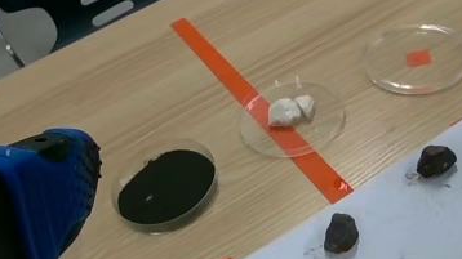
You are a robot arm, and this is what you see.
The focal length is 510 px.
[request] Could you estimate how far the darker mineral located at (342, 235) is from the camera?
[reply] The distance between the lens and the darker mineral located at (342, 235) is 33 cm.
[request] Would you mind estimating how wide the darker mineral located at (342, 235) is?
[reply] The physical width of the darker mineral located at (342, 235) comes out to 2 cm.
